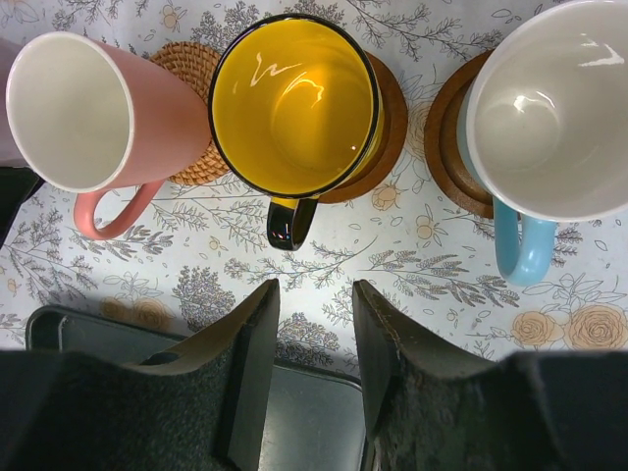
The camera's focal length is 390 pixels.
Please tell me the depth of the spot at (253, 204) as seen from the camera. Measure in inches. about 12.0 in
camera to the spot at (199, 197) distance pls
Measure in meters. about 0.314 m
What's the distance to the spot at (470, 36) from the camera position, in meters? about 0.246 m
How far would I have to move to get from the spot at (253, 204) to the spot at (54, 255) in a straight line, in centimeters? about 21.3 cm
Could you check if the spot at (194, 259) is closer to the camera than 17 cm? nope
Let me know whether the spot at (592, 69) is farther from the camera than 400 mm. nope
